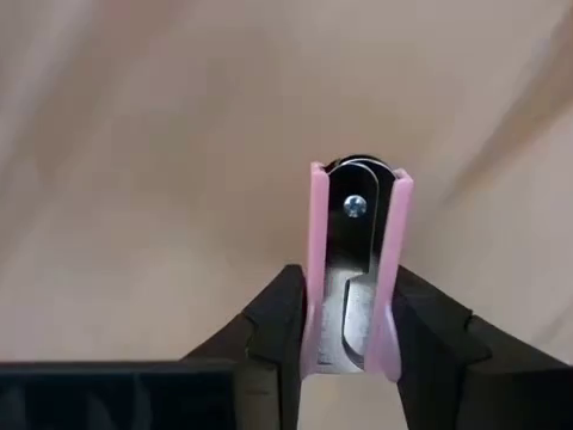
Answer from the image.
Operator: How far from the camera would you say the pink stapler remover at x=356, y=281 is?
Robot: Roughly 3.5 inches.
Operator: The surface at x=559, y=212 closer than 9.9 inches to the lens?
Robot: yes
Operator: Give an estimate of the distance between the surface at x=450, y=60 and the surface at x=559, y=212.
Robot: I'd say 2.7 inches.
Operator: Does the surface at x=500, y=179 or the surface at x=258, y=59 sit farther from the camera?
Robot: The surface at x=500, y=179, it's more distant.
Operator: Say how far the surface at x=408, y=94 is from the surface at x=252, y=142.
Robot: 1.8 inches
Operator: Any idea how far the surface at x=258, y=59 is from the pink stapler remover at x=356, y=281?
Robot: 2.3 inches
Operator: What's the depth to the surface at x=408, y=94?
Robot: 4.1 inches from the camera.
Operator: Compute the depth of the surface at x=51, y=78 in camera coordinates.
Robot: 3.6 inches from the camera.
